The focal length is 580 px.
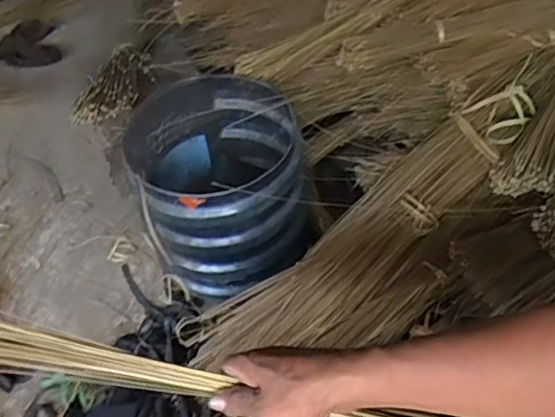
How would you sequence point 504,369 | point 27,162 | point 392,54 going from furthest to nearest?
point 27,162 > point 392,54 > point 504,369

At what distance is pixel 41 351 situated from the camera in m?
0.56

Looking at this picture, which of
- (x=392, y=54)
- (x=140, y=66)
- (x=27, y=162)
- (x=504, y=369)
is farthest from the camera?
(x=27, y=162)

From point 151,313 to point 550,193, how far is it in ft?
2.08

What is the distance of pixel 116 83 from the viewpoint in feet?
3.25

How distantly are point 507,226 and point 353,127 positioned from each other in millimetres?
278

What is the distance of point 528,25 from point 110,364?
73.0cm

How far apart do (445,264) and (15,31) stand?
4.238ft

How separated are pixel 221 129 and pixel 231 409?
554 millimetres

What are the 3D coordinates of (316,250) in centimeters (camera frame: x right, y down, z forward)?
(5.8, 6.2, 84.9)

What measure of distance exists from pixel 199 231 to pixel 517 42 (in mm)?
531

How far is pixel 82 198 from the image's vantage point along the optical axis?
3.717ft

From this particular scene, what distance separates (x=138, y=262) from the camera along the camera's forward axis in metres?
1.03

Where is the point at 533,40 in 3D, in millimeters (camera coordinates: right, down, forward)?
(368, -242, 836)

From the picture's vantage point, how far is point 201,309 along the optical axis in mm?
935

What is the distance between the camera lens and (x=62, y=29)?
5.145 feet

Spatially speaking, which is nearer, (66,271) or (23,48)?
(66,271)

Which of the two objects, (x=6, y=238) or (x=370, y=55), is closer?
(x=370, y=55)

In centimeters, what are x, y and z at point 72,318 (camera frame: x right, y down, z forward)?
(-34.4, 18.5, 96.3)

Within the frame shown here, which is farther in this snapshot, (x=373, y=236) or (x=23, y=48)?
(x=23, y=48)

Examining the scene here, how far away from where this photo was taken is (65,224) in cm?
110.1

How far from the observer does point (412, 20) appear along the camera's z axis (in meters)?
0.83

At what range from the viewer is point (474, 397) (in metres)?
0.42
